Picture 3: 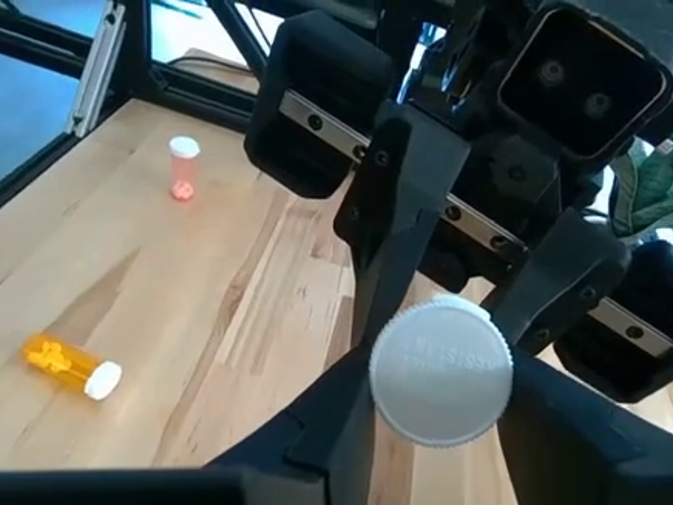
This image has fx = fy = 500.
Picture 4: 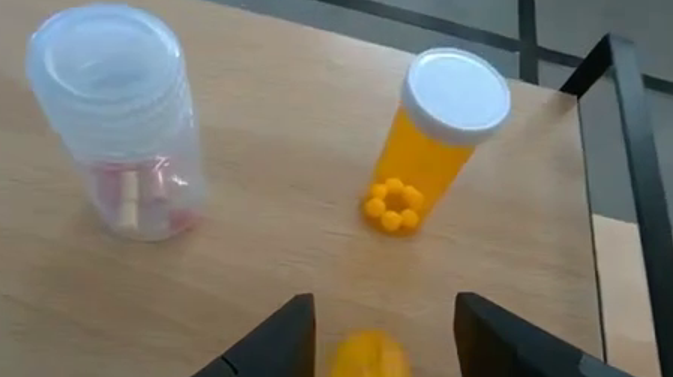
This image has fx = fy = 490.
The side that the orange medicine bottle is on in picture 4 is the right.
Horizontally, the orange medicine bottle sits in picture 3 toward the left.
